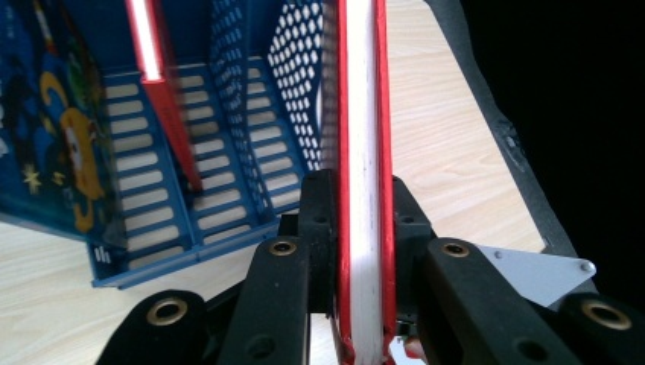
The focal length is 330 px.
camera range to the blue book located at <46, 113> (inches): 8.9
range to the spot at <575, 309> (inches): 2.3
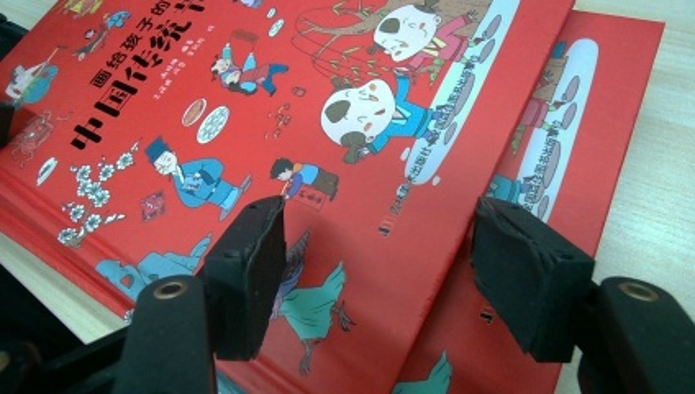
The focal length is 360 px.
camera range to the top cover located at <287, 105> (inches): 4.8
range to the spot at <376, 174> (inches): 4.0
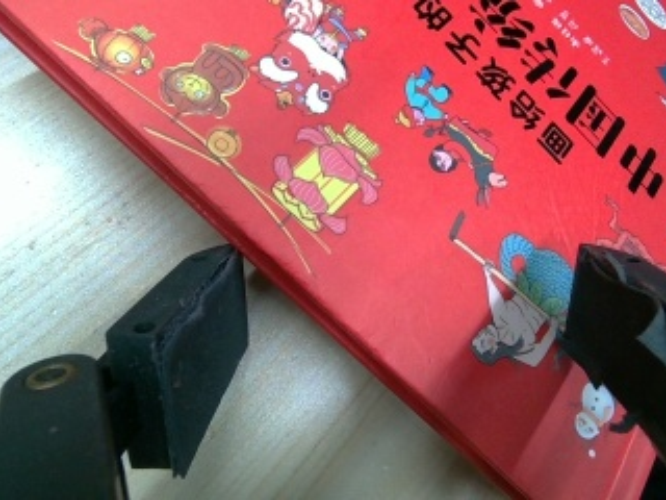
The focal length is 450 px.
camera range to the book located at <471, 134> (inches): 4.1
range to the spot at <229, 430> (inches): 4.0
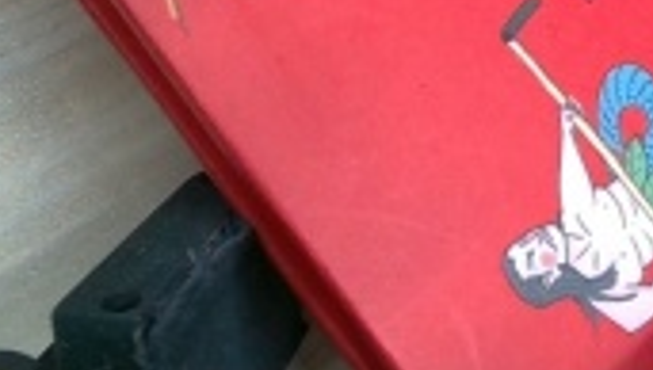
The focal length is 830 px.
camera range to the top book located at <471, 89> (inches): 3.5
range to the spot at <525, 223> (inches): 3.4
